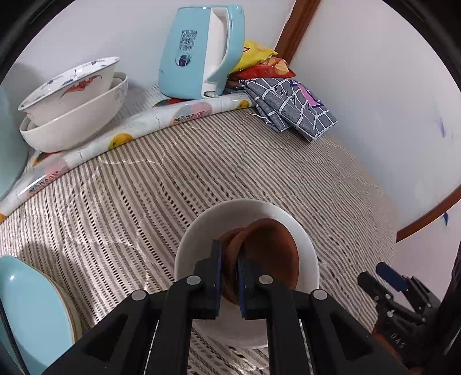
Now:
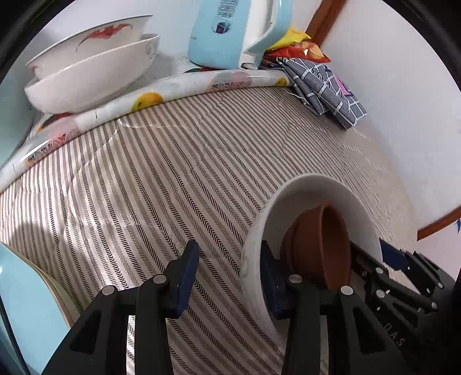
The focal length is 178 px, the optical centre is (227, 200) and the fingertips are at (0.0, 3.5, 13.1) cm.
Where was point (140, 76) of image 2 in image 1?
[114, 115]
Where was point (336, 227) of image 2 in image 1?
[272, 240]
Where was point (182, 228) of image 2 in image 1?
[147, 245]
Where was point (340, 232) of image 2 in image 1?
[277, 244]
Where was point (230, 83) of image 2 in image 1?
[190, 115]
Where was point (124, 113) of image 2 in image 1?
[103, 151]
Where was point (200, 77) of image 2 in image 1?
[163, 114]
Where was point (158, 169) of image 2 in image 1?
[129, 199]
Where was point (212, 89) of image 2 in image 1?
[175, 123]
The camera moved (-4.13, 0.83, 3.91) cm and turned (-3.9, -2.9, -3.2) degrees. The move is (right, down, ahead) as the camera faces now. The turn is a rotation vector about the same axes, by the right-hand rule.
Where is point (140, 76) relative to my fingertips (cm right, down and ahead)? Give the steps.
In image 1: (114, 115)
Lens distortion: too large to triangulate
Depth by eye ≈ 15.5 cm
Right of the camera ≈ -10.5 cm
Down from the camera ≈ -15.0 cm
Offset = (right, down, depth) − fingertips = (-10.5, -15.0, 15.5) − (0.0, 3.5, 13.1) = (-10.5, -18.5, 2.4) cm
Would the fingertips close on that exact spot? no
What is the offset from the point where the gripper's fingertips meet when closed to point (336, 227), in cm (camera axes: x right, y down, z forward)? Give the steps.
In image 1: (272, 240)
Lens distortion: too large to triangulate
Depth by eye ≈ 11.8 cm
Right of the camera ≈ 8.5 cm
Down from the camera ≈ 2.1 cm
Offset = (right, down, depth) − fingertips = (8.5, 2.1, 11.8) − (0.0, 3.5, 13.1) = (8.5, -1.4, -1.3) cm
Would the fingertips close on that exact spot? no
